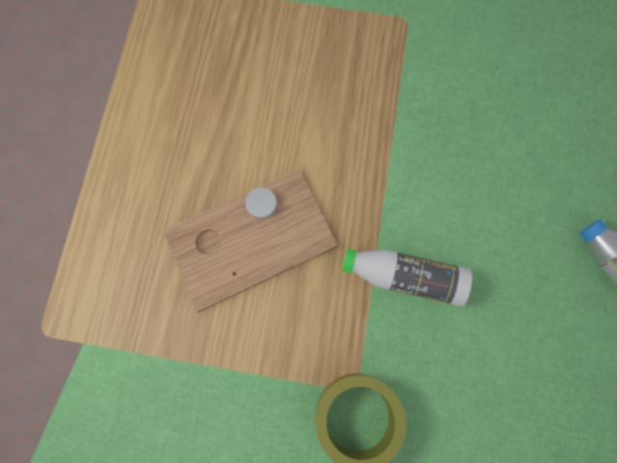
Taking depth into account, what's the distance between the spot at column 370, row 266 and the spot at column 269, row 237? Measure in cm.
about 14 cm
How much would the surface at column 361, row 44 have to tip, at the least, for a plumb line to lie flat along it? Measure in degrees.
about 90°
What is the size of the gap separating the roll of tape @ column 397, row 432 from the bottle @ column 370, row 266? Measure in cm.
about 10 cm
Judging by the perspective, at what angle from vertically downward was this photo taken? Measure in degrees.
about 14°
